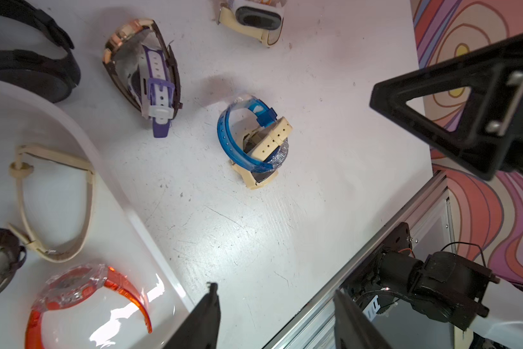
The way the translucent orange watch at x=69, y=287 must go, vertically in the frame, to land at the beige watch at x=20, y=169 is up.
The sideways direction that takes the gripper away from the beige watch at x=20, y=169 is right.
To line up with the translucent orange watch at x=69, y=287, the gripper should sidestep left.
